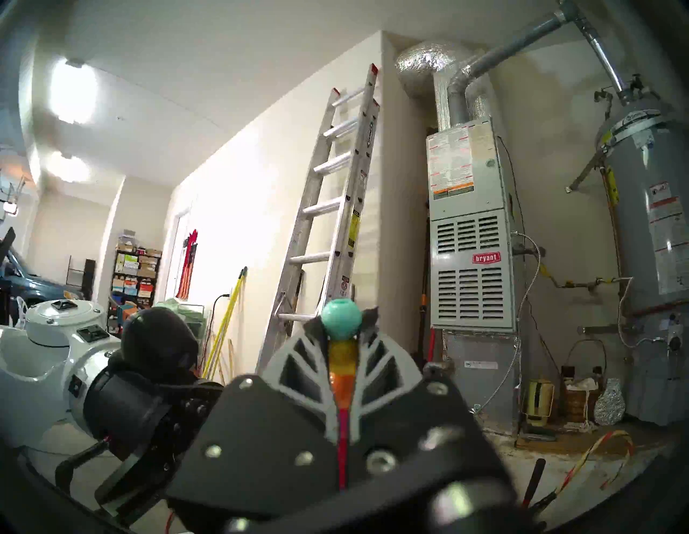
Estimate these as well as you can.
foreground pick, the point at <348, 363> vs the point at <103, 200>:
the point at <348, 363>
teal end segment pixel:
<341, 320>
